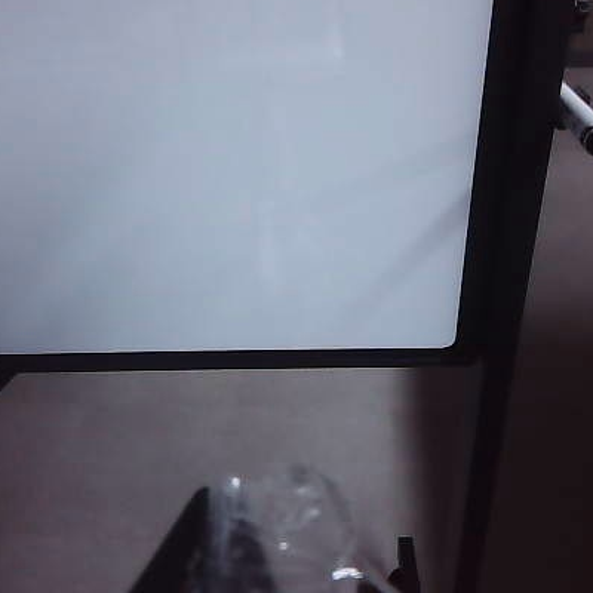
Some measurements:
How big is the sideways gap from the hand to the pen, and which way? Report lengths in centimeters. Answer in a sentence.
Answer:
The left/right displacement of the pen relative to the tool tip is 15.6 centimetres to the right.
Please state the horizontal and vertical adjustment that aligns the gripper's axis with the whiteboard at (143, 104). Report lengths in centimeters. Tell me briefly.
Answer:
Go 7.6 centimetres to the left and 5.4 centimetres down.
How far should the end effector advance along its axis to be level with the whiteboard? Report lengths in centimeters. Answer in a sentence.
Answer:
The along-axis distance from the fingertips to the whiteboard works out to 29.8 centimetres.
